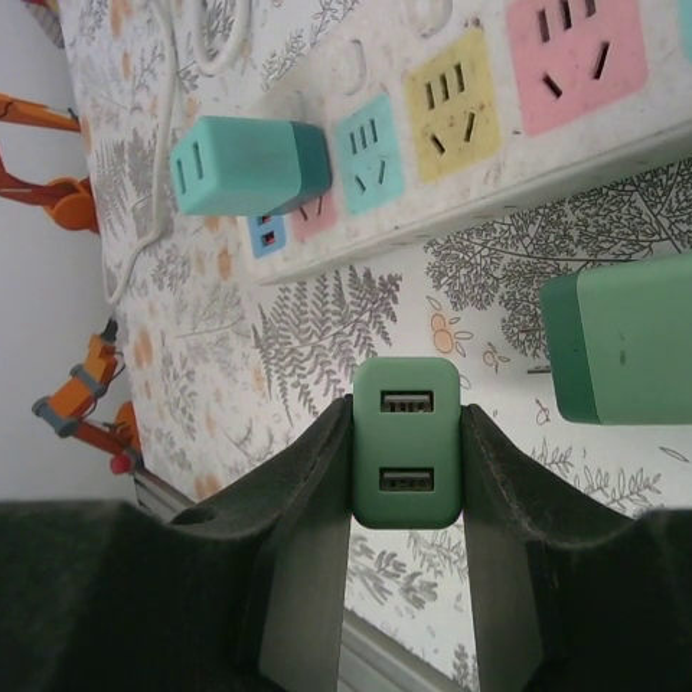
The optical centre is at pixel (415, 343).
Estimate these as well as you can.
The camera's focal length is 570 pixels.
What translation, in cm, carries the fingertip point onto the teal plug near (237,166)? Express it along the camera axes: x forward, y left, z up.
3.9, 5.8, 7.8
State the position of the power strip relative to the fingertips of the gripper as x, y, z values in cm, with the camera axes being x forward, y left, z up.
0.9, -1.6, 8.3
